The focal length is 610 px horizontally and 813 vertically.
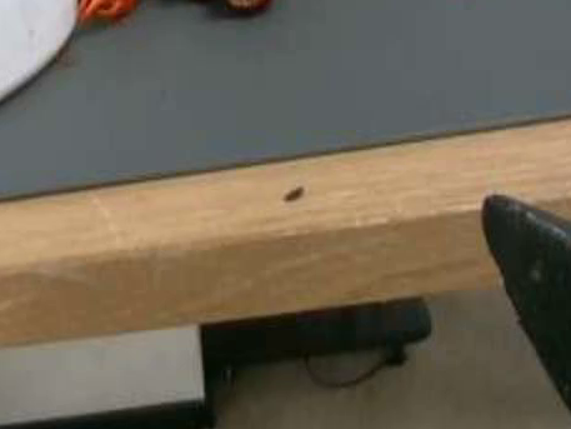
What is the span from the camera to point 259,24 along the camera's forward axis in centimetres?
27.0

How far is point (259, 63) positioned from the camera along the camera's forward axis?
9.40 inches

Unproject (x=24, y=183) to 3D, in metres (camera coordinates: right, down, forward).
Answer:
(-0.084, -0.007, 0.185)

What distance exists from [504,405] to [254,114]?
3.484ft

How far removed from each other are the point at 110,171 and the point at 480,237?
10.8 centimetres

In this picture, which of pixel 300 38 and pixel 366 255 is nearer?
pixel 366 255

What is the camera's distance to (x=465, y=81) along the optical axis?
21.7 centimetres

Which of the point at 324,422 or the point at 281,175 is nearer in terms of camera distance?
the point at 281,175

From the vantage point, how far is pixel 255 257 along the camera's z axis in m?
0.166

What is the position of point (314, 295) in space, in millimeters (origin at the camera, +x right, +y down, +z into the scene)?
(7, 17, 172)

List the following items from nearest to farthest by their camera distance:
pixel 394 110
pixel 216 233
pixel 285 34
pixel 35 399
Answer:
pixel 216 233 < pixel 394 110 < pixel 285 34 < pixel 35 399

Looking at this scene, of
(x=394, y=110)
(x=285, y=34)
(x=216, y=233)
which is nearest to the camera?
(x=216, y=233)

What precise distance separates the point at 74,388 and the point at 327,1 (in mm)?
908

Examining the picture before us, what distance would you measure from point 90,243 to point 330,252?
65 mm

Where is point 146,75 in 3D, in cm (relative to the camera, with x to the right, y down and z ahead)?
(-5.5, -4.2, 23.8)

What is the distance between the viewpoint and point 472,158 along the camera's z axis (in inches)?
7.30

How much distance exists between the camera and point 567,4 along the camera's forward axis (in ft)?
0.854

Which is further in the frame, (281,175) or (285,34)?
(285,34)

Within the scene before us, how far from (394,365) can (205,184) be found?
1.085 meters

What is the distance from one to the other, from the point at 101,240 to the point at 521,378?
1.162 m

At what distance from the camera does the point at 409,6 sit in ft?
0.893

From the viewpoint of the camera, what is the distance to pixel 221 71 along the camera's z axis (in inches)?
9.27

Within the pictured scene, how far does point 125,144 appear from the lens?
0.652ft
